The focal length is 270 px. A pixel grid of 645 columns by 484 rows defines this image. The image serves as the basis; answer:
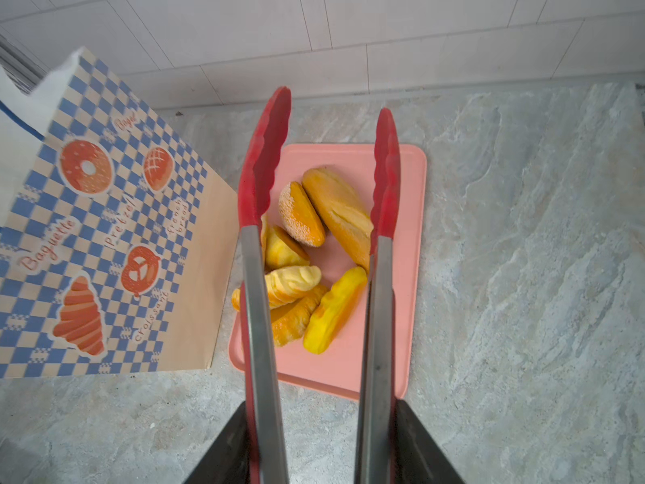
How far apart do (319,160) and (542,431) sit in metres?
0.48

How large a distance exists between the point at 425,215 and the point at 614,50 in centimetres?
36.6

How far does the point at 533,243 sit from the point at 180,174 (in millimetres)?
487

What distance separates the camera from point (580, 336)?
33.0 centimetres

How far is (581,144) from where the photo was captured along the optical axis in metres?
0.41

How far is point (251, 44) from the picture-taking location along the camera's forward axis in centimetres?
51.7

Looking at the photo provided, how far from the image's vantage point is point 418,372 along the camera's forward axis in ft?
1.16

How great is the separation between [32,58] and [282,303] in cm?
77.0

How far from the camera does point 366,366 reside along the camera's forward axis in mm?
89

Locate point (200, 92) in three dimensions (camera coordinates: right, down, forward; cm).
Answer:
(-27.2, -30.8, 62.9)

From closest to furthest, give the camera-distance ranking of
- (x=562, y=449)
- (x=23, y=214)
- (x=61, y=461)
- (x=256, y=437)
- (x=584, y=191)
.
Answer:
(x=256, y=437) < (x=23, y=214) < (x=562, y=449) < (x=584, y=191) < (x=61, y=461)

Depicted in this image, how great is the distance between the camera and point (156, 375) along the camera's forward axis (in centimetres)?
43.0

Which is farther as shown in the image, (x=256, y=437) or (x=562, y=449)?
(x=562, y=449)

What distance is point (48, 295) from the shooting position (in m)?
0.22

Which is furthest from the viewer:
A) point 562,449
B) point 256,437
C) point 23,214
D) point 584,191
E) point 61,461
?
point 61,461

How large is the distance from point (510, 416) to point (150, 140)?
1.721 ft

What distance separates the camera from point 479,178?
0.43 meters

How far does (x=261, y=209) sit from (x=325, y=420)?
34.1cm

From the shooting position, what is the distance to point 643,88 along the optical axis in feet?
1.42

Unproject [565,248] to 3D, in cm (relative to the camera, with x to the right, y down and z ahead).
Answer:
(32.9, 1.0, 36.9)

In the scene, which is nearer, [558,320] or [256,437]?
[256,437]

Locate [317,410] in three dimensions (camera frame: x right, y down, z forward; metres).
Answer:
(-0.007, 0.219, 0.362)

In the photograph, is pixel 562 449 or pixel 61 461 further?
pixel 61 461
